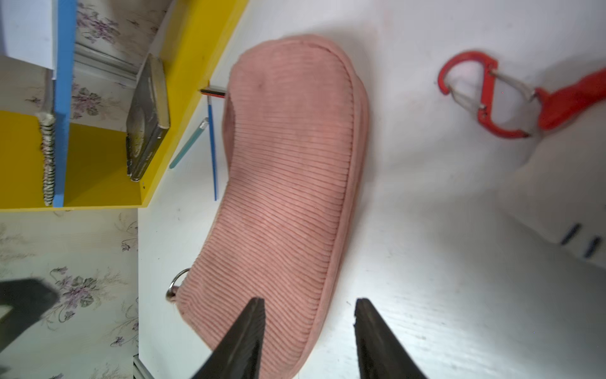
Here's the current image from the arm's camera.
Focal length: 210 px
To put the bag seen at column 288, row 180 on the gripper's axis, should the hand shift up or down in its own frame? up
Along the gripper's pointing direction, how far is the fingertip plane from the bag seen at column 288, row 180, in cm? approx. 8.1 cm
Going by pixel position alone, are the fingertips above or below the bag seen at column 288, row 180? below
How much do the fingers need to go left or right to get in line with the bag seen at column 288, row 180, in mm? 14 mm to the left
